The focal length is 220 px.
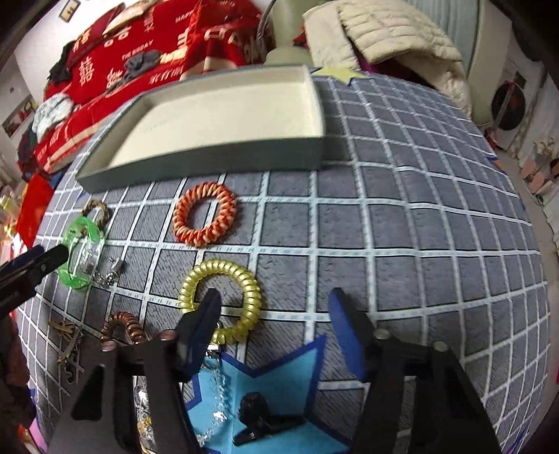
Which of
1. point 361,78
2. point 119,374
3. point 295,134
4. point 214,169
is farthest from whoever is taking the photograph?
point 361,78

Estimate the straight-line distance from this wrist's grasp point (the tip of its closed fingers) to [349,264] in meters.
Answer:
0.052

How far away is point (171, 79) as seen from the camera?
698mm

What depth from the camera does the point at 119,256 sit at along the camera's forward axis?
15.3 centimetres

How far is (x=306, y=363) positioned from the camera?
4.27 inches

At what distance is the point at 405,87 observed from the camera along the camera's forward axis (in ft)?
0.876

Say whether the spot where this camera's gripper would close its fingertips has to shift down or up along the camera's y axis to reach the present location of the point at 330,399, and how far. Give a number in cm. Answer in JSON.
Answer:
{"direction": "down", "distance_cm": 5.7}

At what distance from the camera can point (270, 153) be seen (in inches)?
6.24

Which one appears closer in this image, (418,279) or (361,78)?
(418,279)

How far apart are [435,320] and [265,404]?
121 mm

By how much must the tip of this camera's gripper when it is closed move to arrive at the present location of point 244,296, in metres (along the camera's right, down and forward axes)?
(-0.020, 0.000, 0.002)

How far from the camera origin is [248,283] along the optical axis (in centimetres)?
12.9

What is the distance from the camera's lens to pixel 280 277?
0.134 m

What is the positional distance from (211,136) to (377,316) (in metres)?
0.228

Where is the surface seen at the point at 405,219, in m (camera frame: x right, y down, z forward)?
(0.103, -0.015, 0.144)

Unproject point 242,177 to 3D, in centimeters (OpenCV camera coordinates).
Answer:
(-2.6, -5.2, 17.7)

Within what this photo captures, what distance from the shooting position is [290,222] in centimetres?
15.2

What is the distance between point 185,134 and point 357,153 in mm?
192

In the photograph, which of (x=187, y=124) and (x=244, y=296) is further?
(x=187, y=124)

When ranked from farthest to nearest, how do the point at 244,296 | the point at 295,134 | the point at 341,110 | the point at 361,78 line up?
the point at 361,78 → the point at 341,110 → the point at 295,134 → the point at 244,296

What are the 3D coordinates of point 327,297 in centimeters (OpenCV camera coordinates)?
(3.3, 3.6, 12.5)

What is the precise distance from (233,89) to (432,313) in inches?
14.37

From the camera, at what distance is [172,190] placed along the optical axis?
180 mm

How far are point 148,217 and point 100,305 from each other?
9.2 cm

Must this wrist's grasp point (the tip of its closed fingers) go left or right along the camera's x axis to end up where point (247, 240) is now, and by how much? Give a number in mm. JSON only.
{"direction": "left", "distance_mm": 19}

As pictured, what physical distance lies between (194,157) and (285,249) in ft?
0.350

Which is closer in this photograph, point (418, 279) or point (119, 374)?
point (119, 374)
